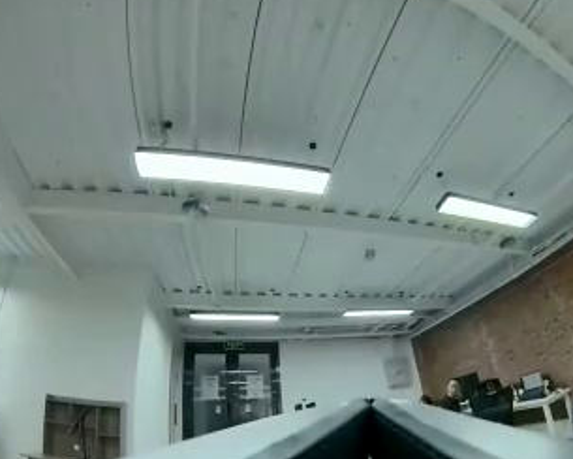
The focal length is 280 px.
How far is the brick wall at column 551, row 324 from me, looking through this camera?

approximately 8.5 ft

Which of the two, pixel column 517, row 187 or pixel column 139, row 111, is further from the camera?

pixel column 517, row 187

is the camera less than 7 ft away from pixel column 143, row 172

yes

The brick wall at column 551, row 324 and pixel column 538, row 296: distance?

approximately 1.5 ft

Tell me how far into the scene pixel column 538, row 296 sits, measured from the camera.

approximately 9.4 ft

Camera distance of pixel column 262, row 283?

approximately 13.2 ft

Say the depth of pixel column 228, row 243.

approximately 10.5 ft

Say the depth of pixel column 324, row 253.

approximately 11.2 ft

